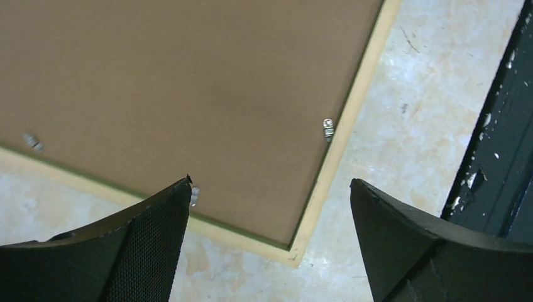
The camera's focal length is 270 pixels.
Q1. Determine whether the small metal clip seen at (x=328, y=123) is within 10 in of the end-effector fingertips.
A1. Yes.

